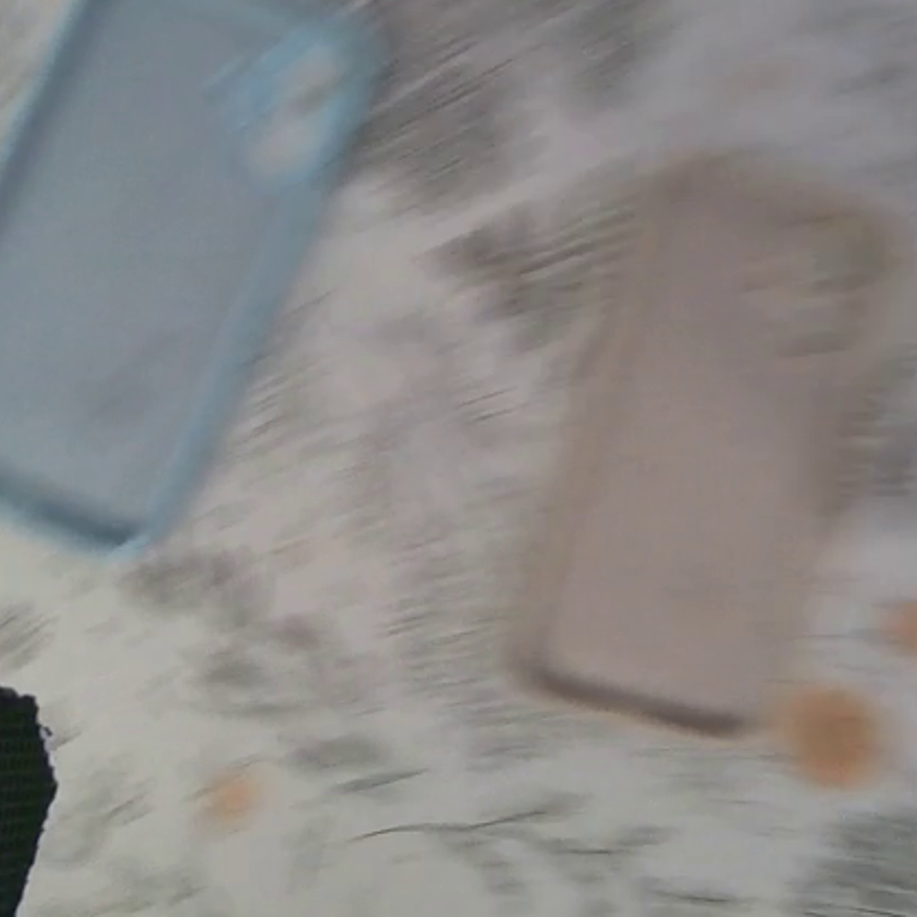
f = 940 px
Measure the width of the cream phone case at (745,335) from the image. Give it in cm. 7.7 centimeters
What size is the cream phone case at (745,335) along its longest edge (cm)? 15.3 centimeters
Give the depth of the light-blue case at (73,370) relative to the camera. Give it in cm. 24.8 centimeters
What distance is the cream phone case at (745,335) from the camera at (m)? 0.261 meters
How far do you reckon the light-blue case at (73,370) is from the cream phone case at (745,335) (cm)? 18.2 centimeters
